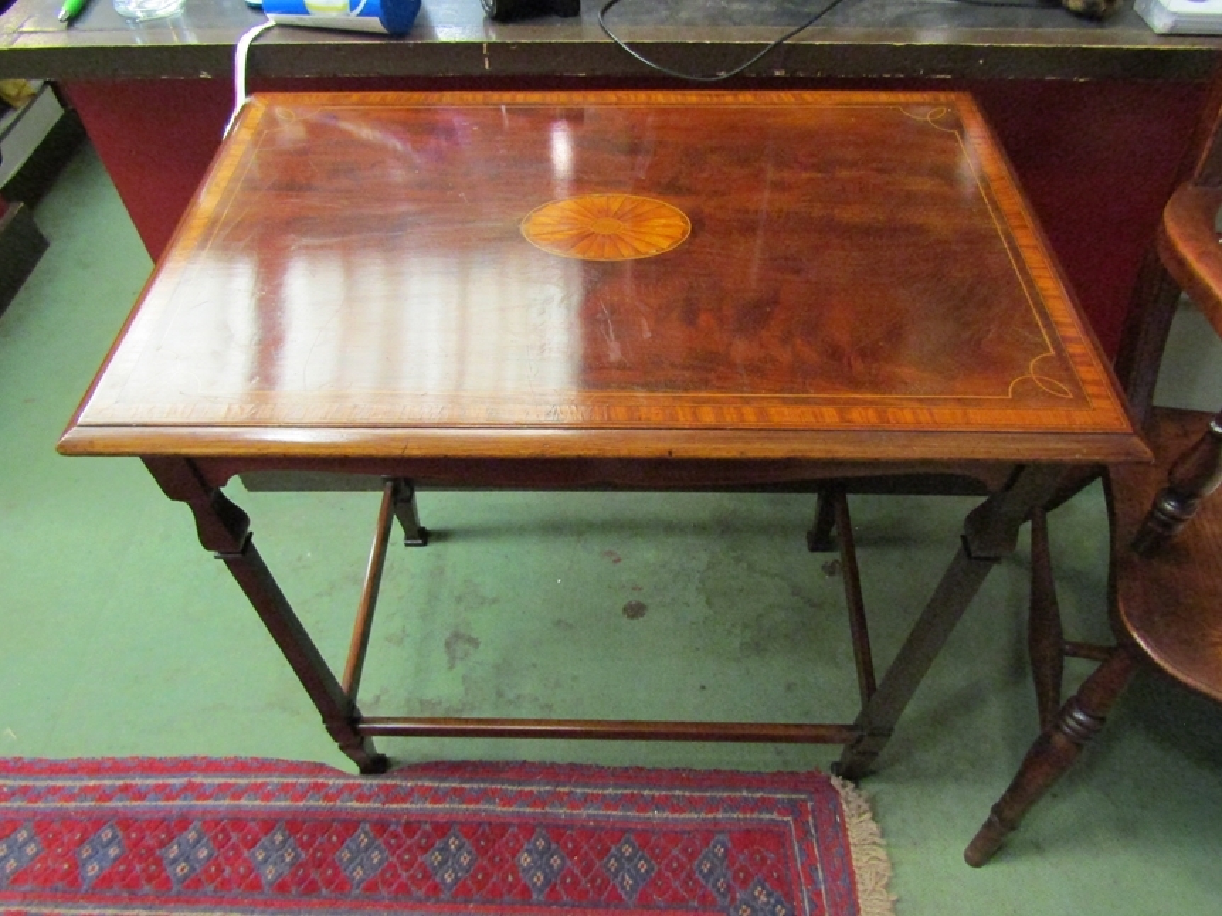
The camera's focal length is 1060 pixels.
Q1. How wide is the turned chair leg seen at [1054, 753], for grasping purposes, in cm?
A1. 4 cm

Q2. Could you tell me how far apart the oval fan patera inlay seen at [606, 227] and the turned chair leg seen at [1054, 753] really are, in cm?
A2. 68 cm

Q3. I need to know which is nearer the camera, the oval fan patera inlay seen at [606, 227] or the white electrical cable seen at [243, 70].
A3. the oval fan patera inlay

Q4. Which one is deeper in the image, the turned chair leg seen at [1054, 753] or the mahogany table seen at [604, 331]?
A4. the turned chair leg

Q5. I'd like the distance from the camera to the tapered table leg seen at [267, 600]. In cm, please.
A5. 104 cm

